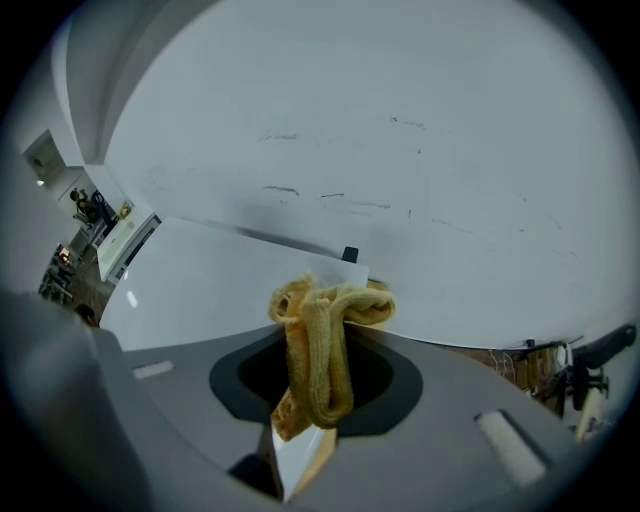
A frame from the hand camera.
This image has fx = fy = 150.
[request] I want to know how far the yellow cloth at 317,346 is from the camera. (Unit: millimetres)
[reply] It's roughly 79 millimetres from the lens.
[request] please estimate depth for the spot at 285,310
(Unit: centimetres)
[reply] 9.8 centimetres.
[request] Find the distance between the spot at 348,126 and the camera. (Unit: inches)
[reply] Roughly 6.3 inches from the viewpoint.
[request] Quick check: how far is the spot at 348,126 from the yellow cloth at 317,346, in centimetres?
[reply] I'd say 23.2 centimetres.
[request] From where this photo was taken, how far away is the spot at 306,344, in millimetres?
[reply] Somewhere near 83 millimetres.
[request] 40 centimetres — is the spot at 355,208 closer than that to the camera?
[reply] Yes
